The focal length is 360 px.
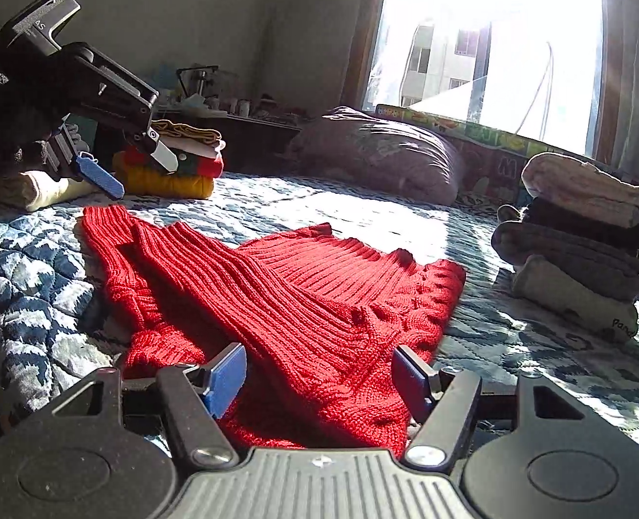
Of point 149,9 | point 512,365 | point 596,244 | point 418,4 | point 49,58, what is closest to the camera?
point 49,58

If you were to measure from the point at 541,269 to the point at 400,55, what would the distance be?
1.84 metres

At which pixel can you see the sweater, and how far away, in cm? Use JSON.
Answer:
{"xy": [284, 296], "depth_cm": 26.2}

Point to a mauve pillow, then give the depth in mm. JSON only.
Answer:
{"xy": [382, 154], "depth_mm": 1344}

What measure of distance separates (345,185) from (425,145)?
1.301 ft

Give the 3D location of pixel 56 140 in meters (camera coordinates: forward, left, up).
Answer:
(0.200, 0.187, 0.086)

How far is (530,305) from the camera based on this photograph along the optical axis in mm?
424

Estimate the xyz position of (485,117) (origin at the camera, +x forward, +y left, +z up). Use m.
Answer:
(1.656, -0.862, 0.740)

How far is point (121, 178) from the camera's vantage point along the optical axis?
0.58 meters

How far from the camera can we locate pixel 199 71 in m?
1.73

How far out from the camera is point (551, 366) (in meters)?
0.27

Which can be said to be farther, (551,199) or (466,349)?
(551,199)

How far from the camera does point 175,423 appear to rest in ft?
0.21

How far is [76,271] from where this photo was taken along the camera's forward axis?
0.27 meters

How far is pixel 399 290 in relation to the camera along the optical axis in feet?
1.13

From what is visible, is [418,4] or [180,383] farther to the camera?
[418,4]

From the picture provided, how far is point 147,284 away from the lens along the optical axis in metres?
0.26

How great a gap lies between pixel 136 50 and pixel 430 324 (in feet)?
6.57

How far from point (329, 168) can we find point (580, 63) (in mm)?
1481

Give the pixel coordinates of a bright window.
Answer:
(489, 32)
